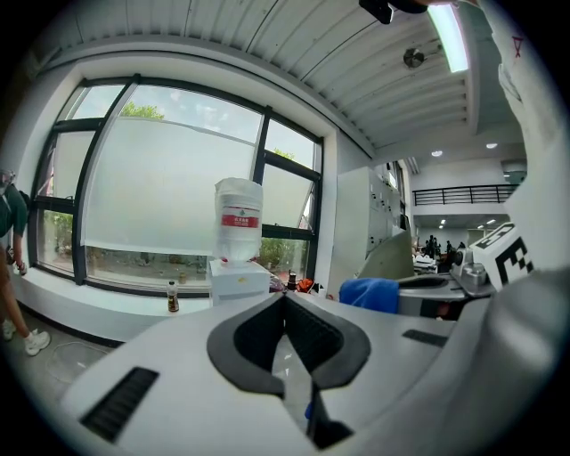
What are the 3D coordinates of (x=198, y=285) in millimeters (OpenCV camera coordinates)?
(-851, 561, 1123)

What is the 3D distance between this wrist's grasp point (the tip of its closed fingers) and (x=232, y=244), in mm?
594

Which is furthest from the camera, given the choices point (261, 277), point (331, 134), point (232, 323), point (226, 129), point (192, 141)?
point (331, 134)

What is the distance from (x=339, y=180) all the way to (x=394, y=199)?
103.3cm

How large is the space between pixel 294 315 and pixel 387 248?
5.433 ft

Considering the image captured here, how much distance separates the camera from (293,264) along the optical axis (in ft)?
5.980

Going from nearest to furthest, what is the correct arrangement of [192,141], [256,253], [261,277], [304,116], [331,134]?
[261,277] → [256,253] → [192,141] → [304,116] → [331,134]

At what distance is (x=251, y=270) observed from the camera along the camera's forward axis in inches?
26.27

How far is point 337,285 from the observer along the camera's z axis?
4.631ft

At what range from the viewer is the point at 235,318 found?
0.216 ft

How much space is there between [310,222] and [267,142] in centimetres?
114.1

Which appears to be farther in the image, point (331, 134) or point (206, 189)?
point (331, 134)

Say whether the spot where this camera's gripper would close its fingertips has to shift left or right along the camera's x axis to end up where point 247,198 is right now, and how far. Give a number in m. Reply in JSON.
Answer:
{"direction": "left", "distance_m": 0.200}

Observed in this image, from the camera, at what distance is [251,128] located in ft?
4.299

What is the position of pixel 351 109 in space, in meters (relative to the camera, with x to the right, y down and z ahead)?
(0.963, -1.741, 1.466)

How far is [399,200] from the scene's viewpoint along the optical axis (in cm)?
185.4

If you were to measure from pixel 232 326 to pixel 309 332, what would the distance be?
4.7 cm

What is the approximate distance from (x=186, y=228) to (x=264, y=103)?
1.669 metres

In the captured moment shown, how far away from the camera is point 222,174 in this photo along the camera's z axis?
1.183m

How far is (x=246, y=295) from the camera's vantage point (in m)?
0.630

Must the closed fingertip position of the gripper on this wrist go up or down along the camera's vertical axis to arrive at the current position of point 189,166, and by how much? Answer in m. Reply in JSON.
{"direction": "up", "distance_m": 0.619}

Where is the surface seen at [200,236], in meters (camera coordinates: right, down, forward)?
(-0.763, 0.076, 1.099)

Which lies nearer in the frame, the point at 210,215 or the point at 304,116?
the point at 210,215

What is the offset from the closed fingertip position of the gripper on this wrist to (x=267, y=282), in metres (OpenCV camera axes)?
(-0.103, 0.242, 0.581)

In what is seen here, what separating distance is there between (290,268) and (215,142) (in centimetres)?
175.0

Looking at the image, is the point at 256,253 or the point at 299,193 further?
the point at 299,193

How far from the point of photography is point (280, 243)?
1.694 meters
